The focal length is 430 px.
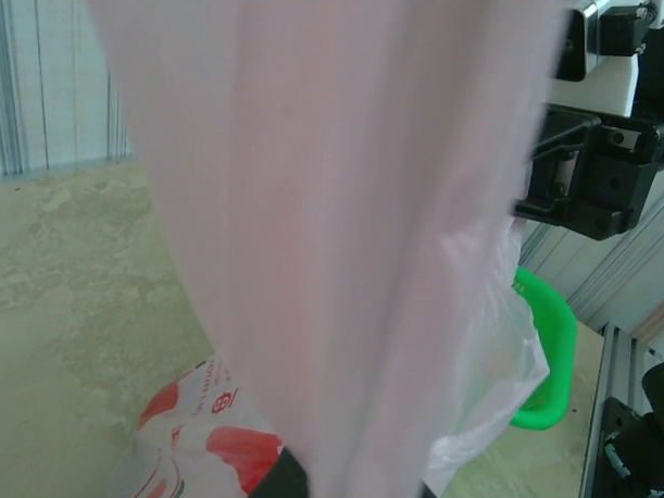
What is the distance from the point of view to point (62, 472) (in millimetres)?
300

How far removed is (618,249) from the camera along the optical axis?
0.692 m

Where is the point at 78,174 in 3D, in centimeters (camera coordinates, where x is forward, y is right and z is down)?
(56.7, -34.2, -10.1)

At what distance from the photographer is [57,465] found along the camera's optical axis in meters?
0.301

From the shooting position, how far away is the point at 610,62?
9.27 inches

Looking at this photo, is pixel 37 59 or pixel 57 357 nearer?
pixel 57 357

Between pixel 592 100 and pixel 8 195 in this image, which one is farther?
pixel 8 195

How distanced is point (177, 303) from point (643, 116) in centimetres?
43.6

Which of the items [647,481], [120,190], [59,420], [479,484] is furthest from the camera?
[120,190]

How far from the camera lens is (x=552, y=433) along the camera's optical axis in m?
0.485

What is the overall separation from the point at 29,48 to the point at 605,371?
2.844 feet

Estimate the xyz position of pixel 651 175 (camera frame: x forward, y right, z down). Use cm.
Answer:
(23.5, 18.0, -4.1)

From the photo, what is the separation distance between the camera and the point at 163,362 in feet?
1.289

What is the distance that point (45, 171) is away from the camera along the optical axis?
565 millimetres

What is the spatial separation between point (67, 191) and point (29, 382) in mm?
279

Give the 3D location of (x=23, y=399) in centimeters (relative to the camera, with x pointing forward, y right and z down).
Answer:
(32.8, -24.0, 11.7)

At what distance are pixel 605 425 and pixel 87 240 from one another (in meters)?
0.655

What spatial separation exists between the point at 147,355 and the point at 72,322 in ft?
0.252

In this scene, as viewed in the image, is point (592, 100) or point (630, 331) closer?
point (592, 100)

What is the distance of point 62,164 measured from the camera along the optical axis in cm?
59.1

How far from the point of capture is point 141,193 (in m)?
0.582

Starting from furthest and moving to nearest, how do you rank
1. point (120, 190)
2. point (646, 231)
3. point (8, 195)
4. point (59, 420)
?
point (646, 231), point (120, 190), point (8, 195), point (59, 420)
